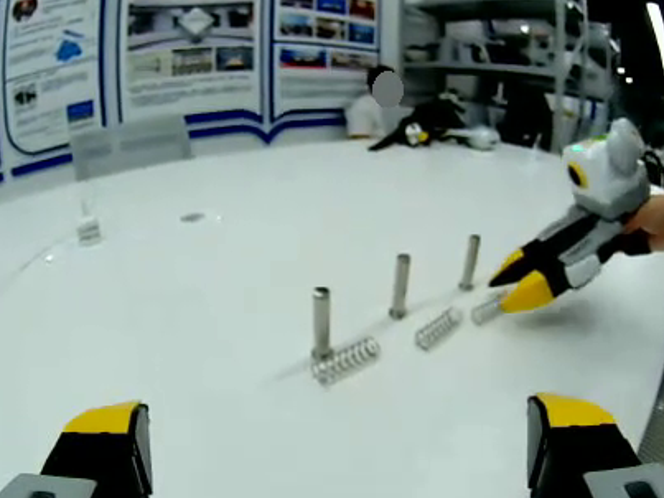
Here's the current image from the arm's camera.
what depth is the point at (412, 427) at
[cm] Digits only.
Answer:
19.5
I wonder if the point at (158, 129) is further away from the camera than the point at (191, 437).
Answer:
yes
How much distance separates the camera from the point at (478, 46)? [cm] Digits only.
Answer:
198.3
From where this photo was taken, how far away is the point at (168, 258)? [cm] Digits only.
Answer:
40.2
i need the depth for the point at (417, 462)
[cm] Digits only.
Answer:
17.1
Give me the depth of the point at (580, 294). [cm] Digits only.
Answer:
32.3
